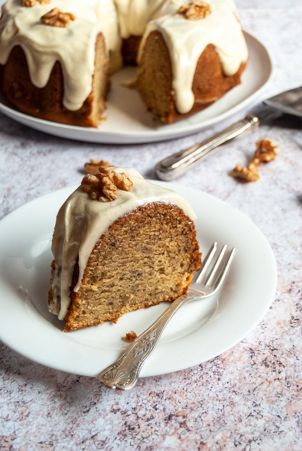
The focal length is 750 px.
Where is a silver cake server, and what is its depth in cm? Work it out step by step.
Pixel: (231, 132)
Endpoints: (157, 175), (300, 94)
Size in the image = sqrt((300 - 157)**2 + (175 - 94)**2) = 164 px
Actual size ~ 15.0 cm
Distance = focal length * actual size / size in the image = 750 * 15.0 / 164 = 68.6 cm
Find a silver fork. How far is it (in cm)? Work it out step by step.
Pixel: (152, 334)
Endpoints: (108, 385), (234, 247)
Size in the image = sqrt((234 - 108)**2 + (385 - 247)**2) = 187 px
Actual size ~ 11.5 cm
Distance = focal length * actual size / size in the image = 750 * 11.5 / 187 = 46.1 cm
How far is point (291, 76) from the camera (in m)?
0.827
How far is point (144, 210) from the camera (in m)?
0.480
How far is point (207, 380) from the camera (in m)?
0.470
